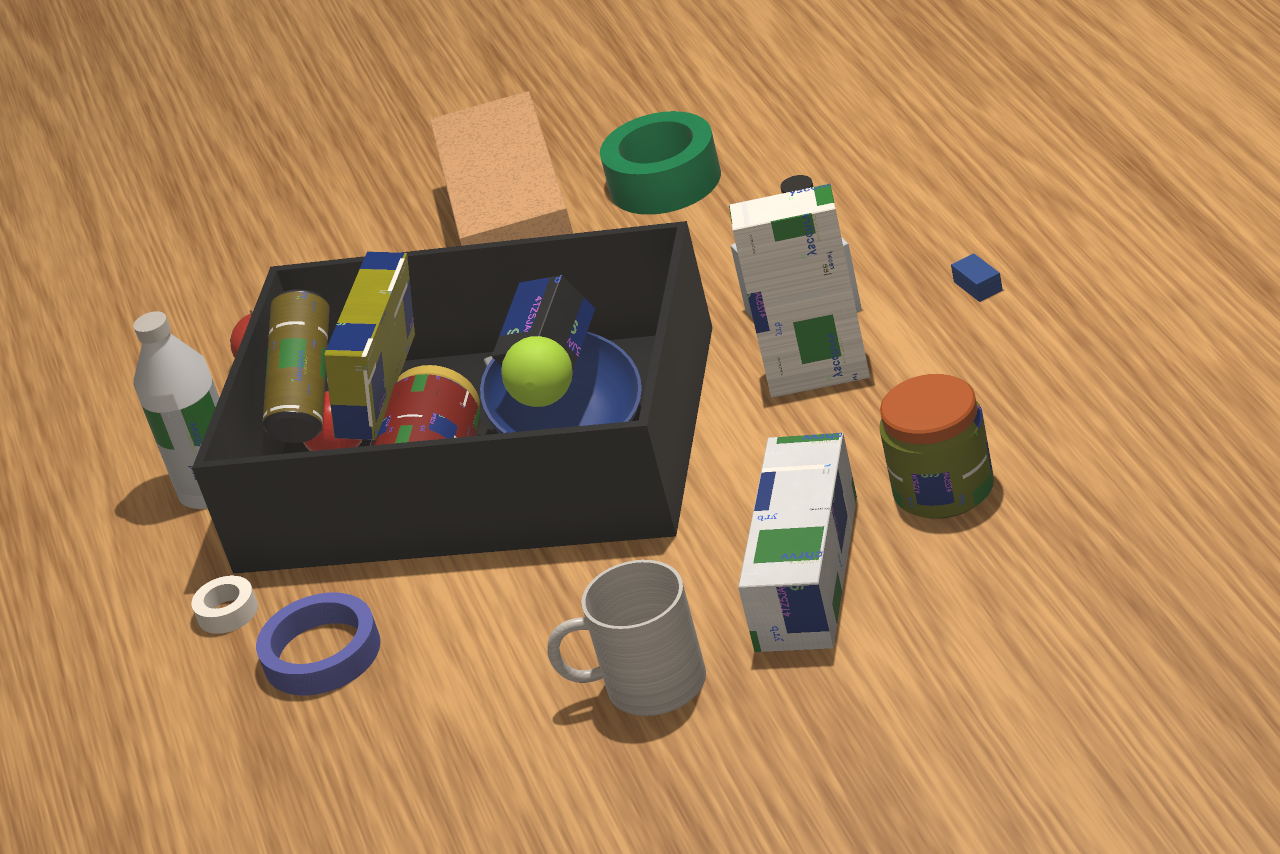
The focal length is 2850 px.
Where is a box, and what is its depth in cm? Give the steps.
Position in the image: (799, 290)
Edge pixels: (749, 301), (849, 280)
Apparent size = √((849 − 749)² + (301 − 280)²) = 102 px
Real size ≈ 8.8 cm
Depth = focal length × real size / apparent size = 2850 × 8.8 / 102 = 245.9 cm
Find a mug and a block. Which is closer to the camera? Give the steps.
Mug: at (637, 638), depth ≈ 219.0 cm
Block: at (976, 277), depth ≈ 258.1 cm
Comparison: 219.0 < 258.1
Answer: mug
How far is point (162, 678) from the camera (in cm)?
240.4
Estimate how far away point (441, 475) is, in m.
2.399
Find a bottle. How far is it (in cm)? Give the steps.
Position in the image: (174, 401)
Edge pixels: (148, 421), (217, 394)
Apparent size = √((217 − 148)² + (421 − 394)²) = 74 px
Real size ≈ 6.5 cm
Depth = focal length × real size / apparent size = 2850 × 6.5 / 74 = 250.3 cm
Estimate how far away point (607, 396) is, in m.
2.563
